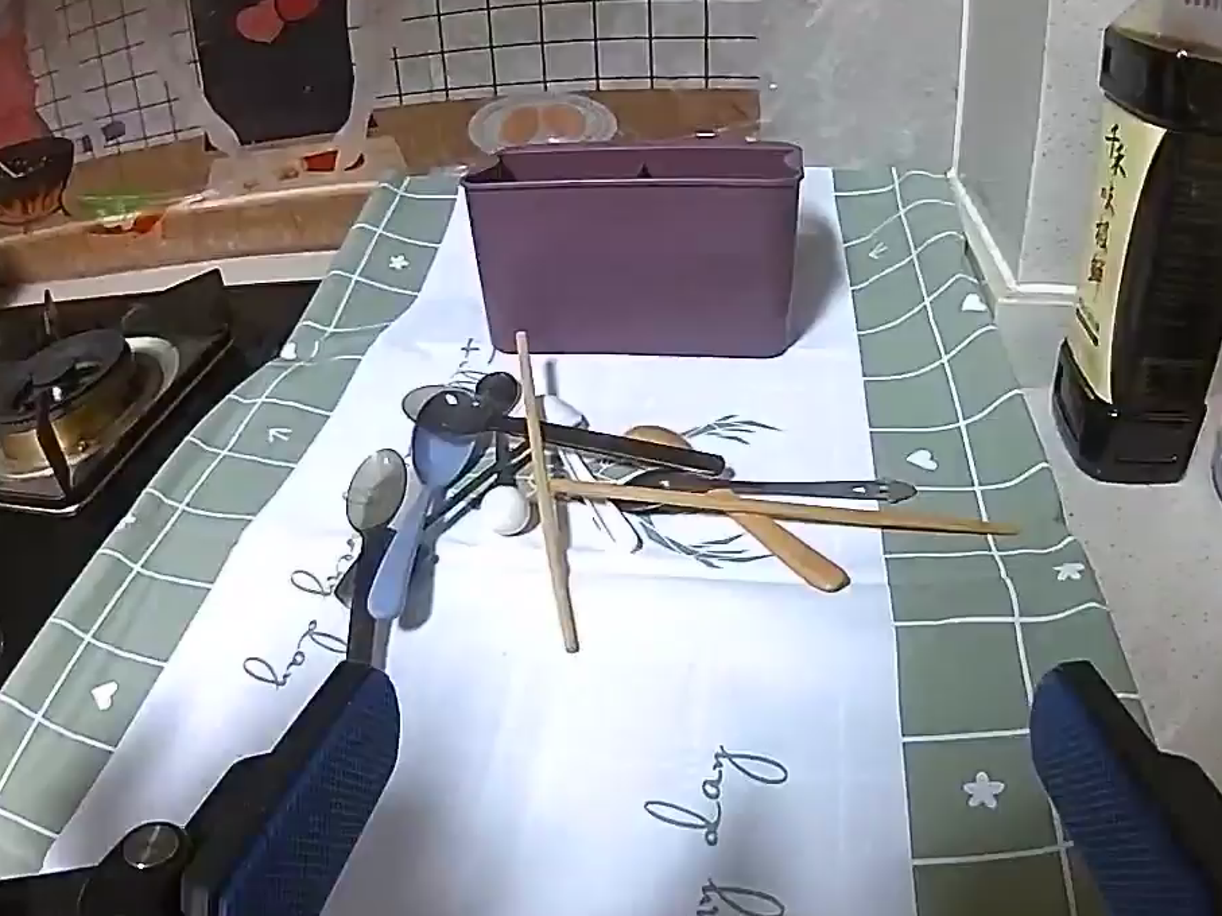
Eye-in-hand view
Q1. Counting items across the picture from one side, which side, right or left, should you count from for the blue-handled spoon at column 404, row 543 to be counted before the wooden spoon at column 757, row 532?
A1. left

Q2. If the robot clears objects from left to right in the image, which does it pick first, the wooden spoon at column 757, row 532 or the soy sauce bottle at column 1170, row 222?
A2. the wooden spoon

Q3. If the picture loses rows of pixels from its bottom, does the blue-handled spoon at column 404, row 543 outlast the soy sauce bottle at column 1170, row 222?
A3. no

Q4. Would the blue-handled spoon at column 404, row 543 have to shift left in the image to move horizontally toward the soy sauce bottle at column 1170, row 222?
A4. no

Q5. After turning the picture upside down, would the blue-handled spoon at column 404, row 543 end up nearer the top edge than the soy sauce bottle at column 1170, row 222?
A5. yes

